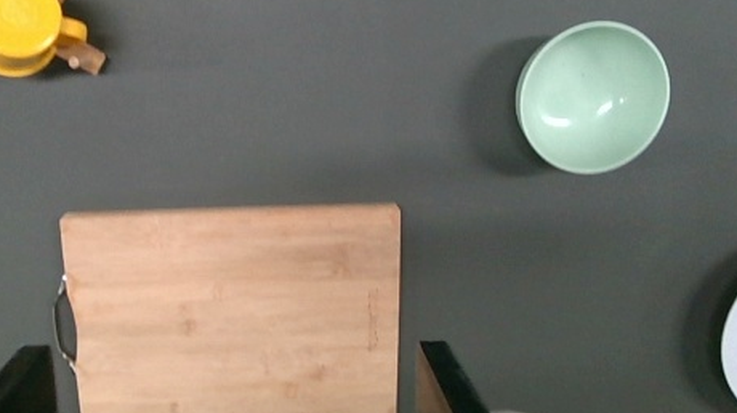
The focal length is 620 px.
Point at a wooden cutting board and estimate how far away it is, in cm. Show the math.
Location: (225, 319)
Endpoints: (75, 323), (397, 313)
Span in the image = √((397 − 75)² + (323 − 313)²) = 322 px
Actual span ≈ 32.5 cm
Depth = focal length × actual span / span in the image = 620 × 32.5 / 322 = 62.6 cm
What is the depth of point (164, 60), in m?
0.584
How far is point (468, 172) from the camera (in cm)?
61.2
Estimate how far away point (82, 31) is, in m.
0.519
